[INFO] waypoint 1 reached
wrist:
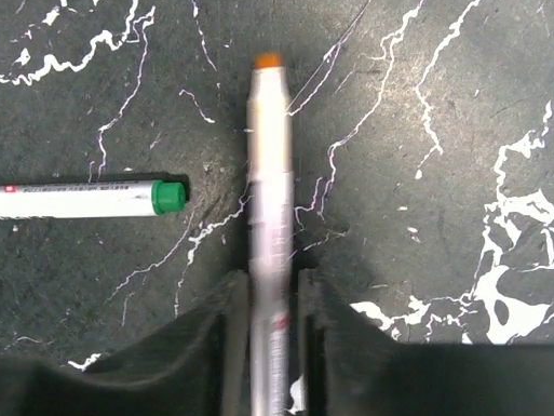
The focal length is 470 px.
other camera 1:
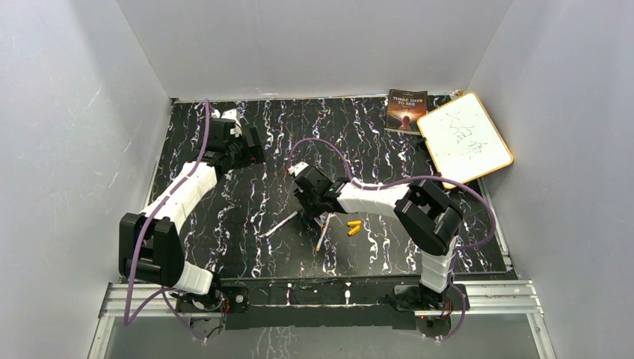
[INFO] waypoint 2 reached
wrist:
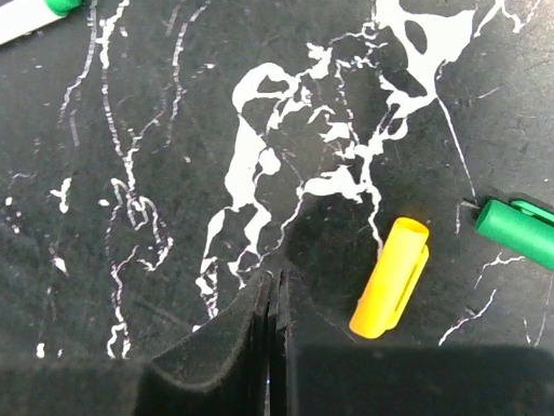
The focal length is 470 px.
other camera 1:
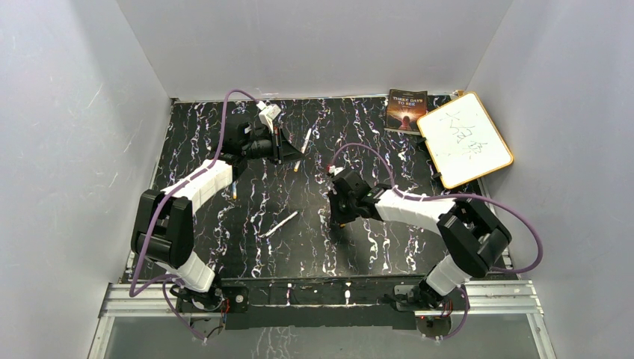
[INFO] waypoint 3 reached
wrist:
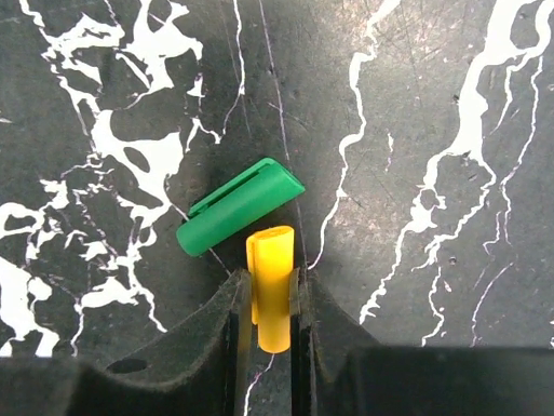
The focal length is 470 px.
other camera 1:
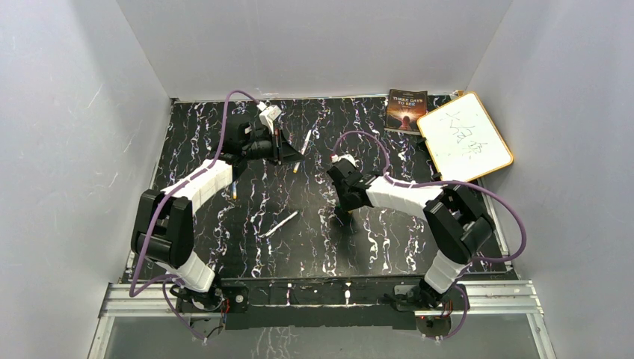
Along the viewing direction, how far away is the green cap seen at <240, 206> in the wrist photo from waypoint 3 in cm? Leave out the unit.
14
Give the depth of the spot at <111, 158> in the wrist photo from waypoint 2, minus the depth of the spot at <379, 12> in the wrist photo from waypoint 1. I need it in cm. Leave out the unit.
5
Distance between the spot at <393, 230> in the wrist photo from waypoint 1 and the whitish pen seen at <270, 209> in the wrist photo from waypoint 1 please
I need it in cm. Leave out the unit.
4
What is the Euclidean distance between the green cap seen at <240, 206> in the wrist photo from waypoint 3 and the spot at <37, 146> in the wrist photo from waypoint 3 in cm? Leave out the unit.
6
